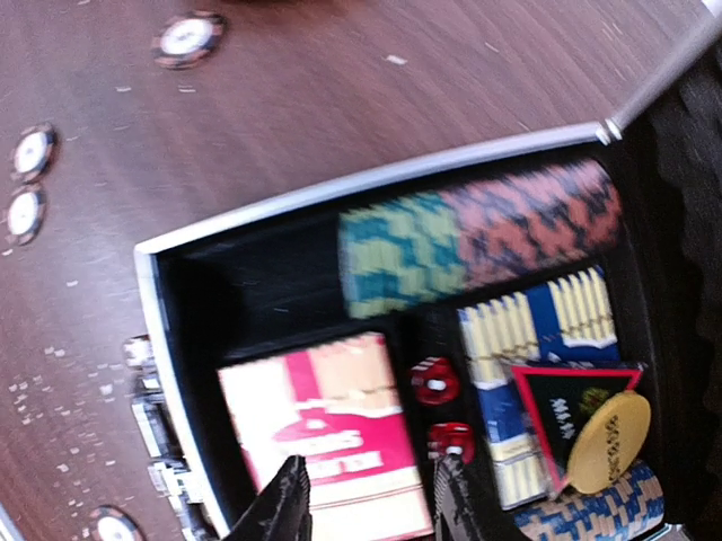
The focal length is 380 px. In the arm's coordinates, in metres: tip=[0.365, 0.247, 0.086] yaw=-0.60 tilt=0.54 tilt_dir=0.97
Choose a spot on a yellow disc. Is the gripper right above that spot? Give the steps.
Yellow disc: pixel (610, 440)
Going straight down, the gripper lands at: (373, 427)
Gap right in the picture ≈ 0.095 m
Gap up in the picture ≈ -0.013 m
Picture right, in the arm's axes = (cos(yaw), sin(yaw)) = (cos(-0.60), sin(-0.60)) = (0.825, -0.565)
Picture up, in the arm's axes = (-sin(yaw), cos(yaw)) = (0.565, 0.825)
Move = gap right × picture right + gap up × picture up = 0.095 × (0.825, -0.565) + (-0.013) × (0.565, 0.825) = (0.071, -0.064) m
Target = tip + move = (0.365, 0.247) + (0.071, -0.064) = (0.436, 0.183) m
Distance to move = √(0.071² + (-0.064)²) = 0.096 m
Lined up (within 0.02 m)? 0.096 ≥ 0.02, so no
